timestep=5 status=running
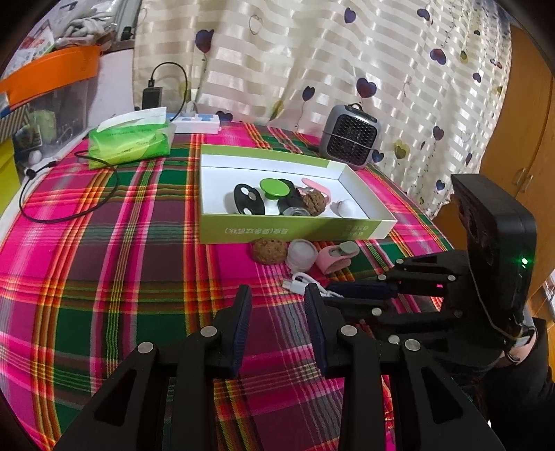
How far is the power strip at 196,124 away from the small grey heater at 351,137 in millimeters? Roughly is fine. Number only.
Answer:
318
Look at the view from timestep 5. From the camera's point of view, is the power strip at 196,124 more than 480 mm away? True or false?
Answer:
False.
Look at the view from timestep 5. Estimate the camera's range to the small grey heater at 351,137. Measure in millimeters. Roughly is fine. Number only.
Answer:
396
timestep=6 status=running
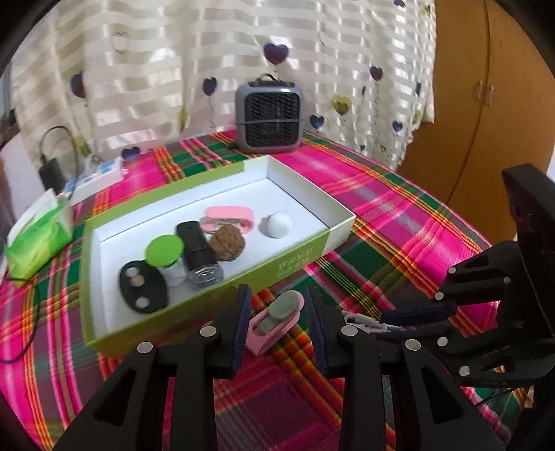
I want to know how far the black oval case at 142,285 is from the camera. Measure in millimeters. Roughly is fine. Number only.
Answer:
133
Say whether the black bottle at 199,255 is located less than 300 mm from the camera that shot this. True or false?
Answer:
True.
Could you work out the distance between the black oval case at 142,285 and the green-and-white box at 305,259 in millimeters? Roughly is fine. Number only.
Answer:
131
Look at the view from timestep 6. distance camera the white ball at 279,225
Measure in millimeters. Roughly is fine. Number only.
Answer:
196
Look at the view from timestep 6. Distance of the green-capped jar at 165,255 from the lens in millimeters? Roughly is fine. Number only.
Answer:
147
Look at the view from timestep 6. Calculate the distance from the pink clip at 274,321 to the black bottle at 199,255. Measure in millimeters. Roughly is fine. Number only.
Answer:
78
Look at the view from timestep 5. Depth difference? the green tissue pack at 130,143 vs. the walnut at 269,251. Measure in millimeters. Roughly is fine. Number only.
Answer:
59
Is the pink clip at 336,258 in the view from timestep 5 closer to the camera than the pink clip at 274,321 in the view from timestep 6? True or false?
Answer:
False.
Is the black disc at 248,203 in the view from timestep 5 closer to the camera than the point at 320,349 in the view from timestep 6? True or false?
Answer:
False.
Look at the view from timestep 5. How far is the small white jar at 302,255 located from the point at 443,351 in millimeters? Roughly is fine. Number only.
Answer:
136
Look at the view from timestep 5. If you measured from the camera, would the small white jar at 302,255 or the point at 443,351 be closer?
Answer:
point at 443,351
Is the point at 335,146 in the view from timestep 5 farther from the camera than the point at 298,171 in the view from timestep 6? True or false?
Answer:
True.
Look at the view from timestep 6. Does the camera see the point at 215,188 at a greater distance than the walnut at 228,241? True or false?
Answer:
True.
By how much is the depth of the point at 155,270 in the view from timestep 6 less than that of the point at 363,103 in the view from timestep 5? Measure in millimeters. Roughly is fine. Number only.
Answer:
374
